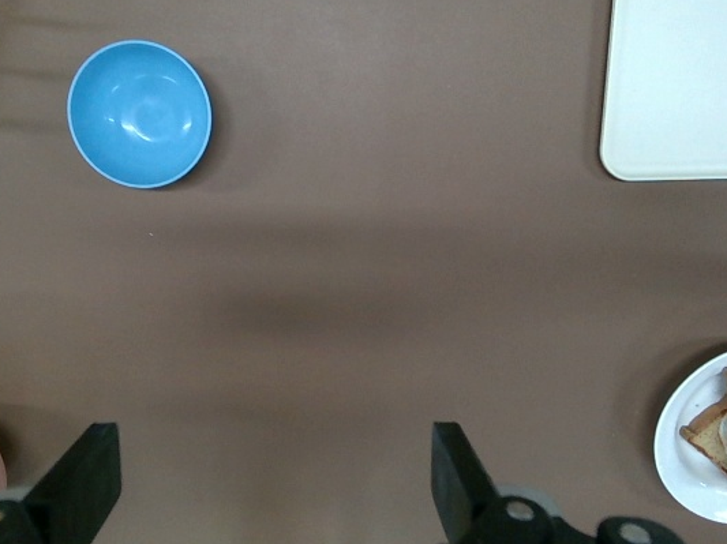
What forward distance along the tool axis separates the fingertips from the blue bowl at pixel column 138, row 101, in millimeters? 380
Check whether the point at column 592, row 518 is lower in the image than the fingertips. Yep.
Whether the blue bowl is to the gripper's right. Nope.
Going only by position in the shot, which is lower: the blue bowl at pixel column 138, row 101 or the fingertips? The fingertips.
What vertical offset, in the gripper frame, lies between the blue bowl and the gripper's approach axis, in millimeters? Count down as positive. -162
